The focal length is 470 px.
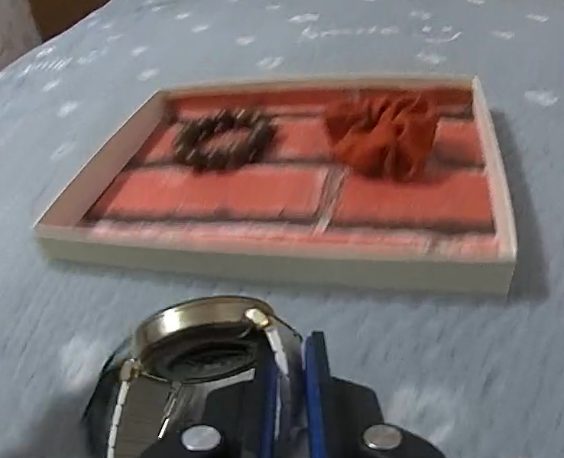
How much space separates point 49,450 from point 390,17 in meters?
0.718

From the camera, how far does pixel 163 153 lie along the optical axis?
0.438m

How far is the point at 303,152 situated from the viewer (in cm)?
39.5

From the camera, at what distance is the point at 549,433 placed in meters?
0.183

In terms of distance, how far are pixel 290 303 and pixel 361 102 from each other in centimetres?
19.4

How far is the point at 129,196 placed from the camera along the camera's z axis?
39.1cm

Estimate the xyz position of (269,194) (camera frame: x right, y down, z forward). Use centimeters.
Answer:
(-1.0, -2.6, 35.8)

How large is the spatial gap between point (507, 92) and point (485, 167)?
16.1 centimetres

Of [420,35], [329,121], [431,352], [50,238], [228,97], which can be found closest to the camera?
[431,352]

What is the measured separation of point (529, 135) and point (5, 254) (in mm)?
470

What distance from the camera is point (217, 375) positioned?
12.6 centimetres

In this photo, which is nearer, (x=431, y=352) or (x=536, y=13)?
(x=431, y=352)

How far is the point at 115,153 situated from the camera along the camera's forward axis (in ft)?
1.375

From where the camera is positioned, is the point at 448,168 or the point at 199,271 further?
the point at 448,168

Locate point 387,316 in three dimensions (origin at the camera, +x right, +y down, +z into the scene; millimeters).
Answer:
(59, 49, 256)

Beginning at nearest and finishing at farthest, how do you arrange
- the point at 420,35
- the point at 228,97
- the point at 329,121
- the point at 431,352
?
1. the point at 431,352
2. the point at 329,121
3. the point at 228,97
4. the point at 420,35

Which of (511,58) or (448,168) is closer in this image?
(448,168)

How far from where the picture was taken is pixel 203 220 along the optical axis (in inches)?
13.62

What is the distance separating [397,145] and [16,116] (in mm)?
571

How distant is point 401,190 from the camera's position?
0.335 m

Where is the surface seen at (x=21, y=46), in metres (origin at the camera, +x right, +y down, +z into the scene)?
(-1.157, -0.803, 1.741)

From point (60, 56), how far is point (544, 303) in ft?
3.080

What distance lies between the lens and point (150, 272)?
31.2 centimetres
